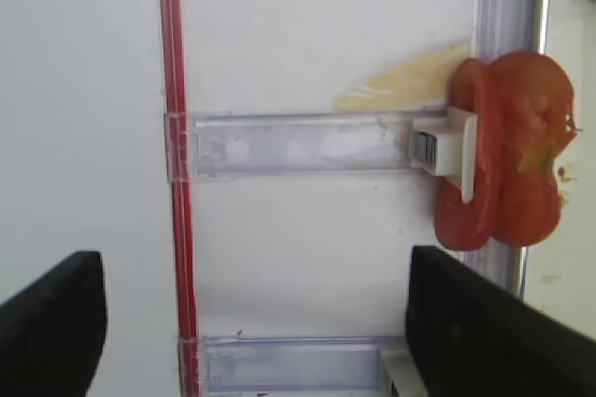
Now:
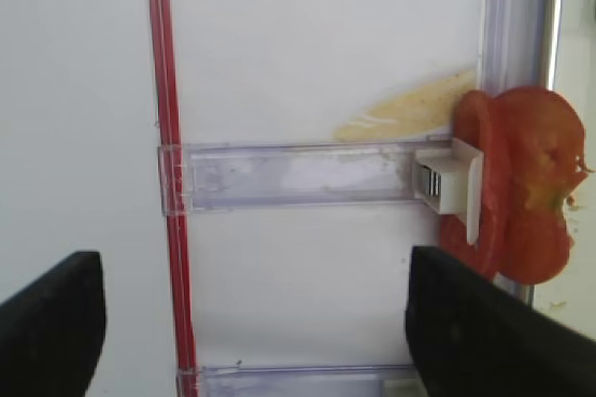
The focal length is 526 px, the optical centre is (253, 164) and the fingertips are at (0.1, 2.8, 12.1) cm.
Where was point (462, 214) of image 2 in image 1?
[457, 177]
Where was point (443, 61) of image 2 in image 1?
[440, 32]
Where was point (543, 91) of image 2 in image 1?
[535, 55]
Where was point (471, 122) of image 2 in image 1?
[466, 89]
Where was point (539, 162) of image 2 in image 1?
[530, 124]
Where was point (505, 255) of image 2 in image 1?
[498, 218]
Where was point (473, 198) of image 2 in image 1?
[468, 160]
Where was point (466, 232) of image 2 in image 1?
[461, 194]
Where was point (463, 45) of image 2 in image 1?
[458, 18]
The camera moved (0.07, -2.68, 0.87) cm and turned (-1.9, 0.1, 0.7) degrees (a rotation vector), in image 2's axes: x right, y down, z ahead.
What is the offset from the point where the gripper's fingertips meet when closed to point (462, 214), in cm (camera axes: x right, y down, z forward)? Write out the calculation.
In image 1: (457, 177)
Lens distortion: small
With the camera's turn undone = (457, 177) rotated by (1.9, -0.1, -0.7) degrees = (456, 157)
Parallax in y = 157 - 214 = -57 px
Pixels from centre = 157 - 164 = -7 px
Depth = (focal length * move down - pixels from centre * move ahead) / parallax = (526 * (-2.68) - (-7) * 0.87) / (-57) = (-1409.68 - (-6.09)) / (-57) = -1403.59 / (-57) = 24.6 cm
Right of the camera = (x - centre x) * depth / focal length = (462 - 253) * 24.6 / 526 = 9.8 cm
Down from the camera = (y - centre y) * depth / focal length = (214 - 164) * 24.6 / 526 = 2.3 cm
From the fingertips = (right, down, depth) - fingertips = (9.8, 2.3, 24.6) - (0.1, 2.8, 12.1) = (9.7, -0.5, 12.5) cm
If I closed now, would that point be between the fingertips? no
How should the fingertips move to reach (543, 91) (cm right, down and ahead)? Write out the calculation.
In image 1: (535, 55)
Lens distortion: small
With the camera's turn undone = (535, 55) rotated by (1.9, -0.1, -0.7) degrees = (534, 33)
Parallax in y = 33 - 91 = -58 px
Pixels from centre = 33 - 164 = -131 px
Depth = (focal length * move down - pixels from centre * move ahead) / parallax = (526 * (-2.68) - (-131) * 0.87) / (-58) = (-1409.68 - (-113.97)) / (-58) = -1295.71 / (-58) = 22.3 cm
Right of the camera = (x - centre x) * depth / focal length = (543 - 253) * 22.3 / 526 = 12.3 cm
Down from the camera = (y - centre y) * depth / focal length = (91 - 164) * 22.3 / 526 = -3.1 cm
From the fingertips = (right, down, depth) - fingertips = (12.3, -3.1, 22.3) - (0.1, 2.8, 12.1) = (12.2, -5.9, 10.2) cm
If I closed now, would that point be between the fingertips? no
